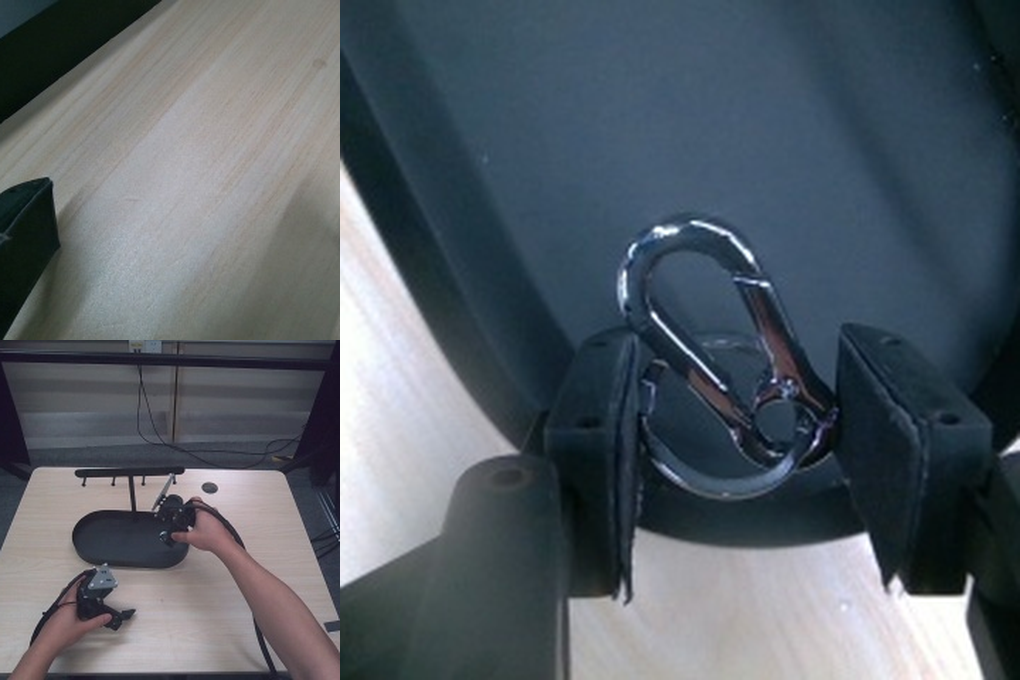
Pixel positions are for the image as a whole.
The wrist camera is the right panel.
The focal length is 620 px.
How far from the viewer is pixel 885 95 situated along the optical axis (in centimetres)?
15.7

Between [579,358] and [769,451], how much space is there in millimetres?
36

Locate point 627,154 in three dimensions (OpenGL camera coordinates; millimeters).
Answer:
(-13, 47, -157)

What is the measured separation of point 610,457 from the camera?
0.07m

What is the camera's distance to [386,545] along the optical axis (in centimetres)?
16.1

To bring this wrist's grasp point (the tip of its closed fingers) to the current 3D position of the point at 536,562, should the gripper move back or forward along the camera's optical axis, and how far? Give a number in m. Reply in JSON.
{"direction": "back", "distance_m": 0.054}

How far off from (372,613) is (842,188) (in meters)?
0.14

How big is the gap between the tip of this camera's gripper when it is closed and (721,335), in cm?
4.9

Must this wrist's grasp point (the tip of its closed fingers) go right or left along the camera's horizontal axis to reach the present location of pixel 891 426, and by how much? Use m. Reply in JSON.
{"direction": "right", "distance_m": 0.018}

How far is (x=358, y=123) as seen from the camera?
0.15 m

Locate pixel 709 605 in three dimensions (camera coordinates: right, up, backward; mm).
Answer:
(8, -71, -164)

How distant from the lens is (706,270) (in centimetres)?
16.3

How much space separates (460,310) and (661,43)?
85 mm

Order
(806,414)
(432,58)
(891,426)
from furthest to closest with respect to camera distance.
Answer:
(432,58), (806,414), (891,426)

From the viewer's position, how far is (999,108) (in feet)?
0.52

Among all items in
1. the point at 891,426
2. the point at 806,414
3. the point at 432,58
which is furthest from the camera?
the point at 432,58

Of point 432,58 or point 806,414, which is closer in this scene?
point 806,414

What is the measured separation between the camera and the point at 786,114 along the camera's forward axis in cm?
15.7

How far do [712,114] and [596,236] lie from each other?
0.141 feet

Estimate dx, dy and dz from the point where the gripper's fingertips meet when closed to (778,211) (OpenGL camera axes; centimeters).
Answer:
(1.6, 4.2, -4.6)

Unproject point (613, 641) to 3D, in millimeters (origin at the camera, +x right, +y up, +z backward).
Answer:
(-18, -81, -164)

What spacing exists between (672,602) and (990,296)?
117 millimetres

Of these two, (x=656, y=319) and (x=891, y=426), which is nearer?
(x=891, y=426)

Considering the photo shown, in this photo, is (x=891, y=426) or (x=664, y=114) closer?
(x=891, y=426)

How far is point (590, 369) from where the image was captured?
0.298ft

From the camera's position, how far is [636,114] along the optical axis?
0.16m

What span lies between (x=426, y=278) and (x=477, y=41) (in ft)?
0.20
